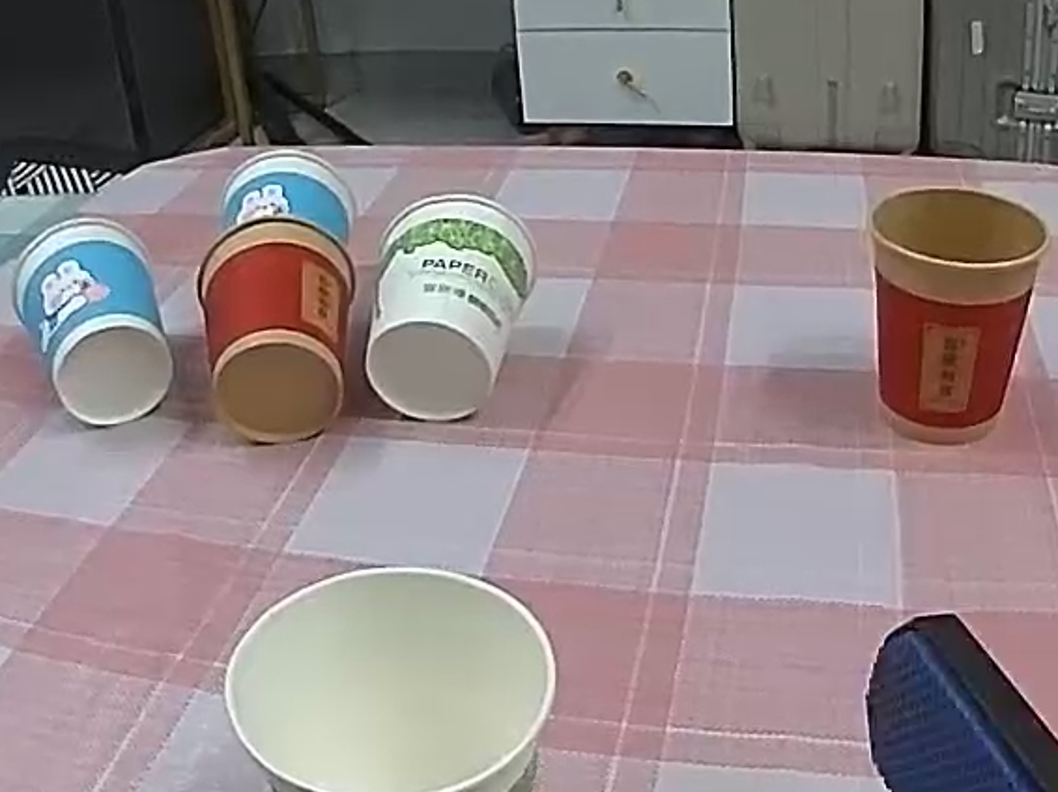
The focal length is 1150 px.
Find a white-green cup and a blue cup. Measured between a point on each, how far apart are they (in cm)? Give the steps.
White-green cup: pixel (445, 311), depth ≈ 47.6 cm
Blue cup: pixel (96, 320), depth ≈ 50.3 cm
Gap in the image plane ≈ 15.5 cm
Depth gap = 50.3 - 47.6 = 2.7 cm
Straight-line distance = sqrt(gap in the image plane^2 + depth gap^2) = sqrt(15.5^2 + 2.7^2) = 15.7 cm
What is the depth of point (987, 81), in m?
1.655
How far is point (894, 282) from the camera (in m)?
0.414
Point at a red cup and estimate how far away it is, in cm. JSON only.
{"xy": [956, 311], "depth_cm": 39.7}
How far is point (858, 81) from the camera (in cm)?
176.0
